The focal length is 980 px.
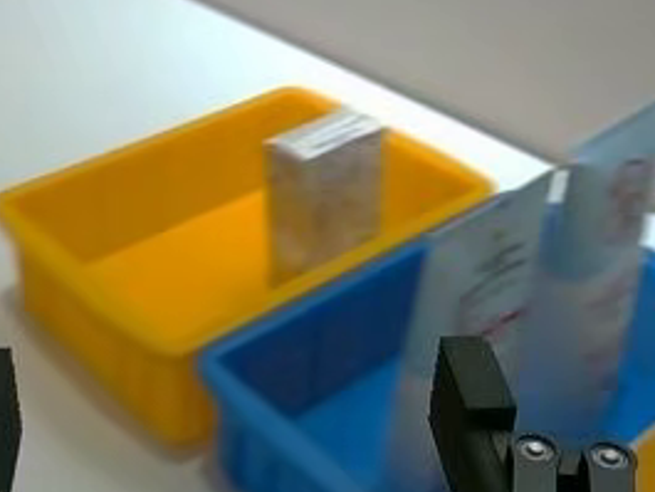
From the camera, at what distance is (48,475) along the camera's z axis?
0.49 m

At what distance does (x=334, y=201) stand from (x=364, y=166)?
28mm

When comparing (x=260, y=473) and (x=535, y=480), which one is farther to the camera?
(x=260, y=473)

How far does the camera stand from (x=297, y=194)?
0.55 meters

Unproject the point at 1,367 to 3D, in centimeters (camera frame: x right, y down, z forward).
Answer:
(-5.9, 2.2, 16.8)

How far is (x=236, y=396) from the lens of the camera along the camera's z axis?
441mm

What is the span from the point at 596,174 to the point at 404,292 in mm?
177

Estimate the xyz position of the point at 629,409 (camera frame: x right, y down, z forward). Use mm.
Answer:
(157, 87, 538)

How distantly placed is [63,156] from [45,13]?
0.27 meters

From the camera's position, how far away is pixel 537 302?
0.44 metres

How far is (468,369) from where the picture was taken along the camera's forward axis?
0.579 ft

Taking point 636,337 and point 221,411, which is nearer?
point 221,411

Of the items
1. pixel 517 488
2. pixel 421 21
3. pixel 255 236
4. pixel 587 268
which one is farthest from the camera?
pixel 421 21

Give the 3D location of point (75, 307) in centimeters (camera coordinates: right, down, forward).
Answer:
(-13.7, 3.4, 51.6)

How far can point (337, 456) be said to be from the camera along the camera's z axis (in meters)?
0.50

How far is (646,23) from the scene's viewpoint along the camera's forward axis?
660mm

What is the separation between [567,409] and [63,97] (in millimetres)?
538

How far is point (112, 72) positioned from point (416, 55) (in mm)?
269

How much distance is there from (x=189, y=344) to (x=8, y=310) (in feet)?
0.64

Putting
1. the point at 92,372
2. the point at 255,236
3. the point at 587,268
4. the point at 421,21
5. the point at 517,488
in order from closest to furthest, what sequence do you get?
the point at 517,488 < the point at 587,268 < the point at 92,372 < the point at 255,236 < the point at 421,21

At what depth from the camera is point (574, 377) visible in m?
0.46

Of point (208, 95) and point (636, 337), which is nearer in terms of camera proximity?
point (636, 337)

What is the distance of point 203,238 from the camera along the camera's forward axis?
2.158 ft
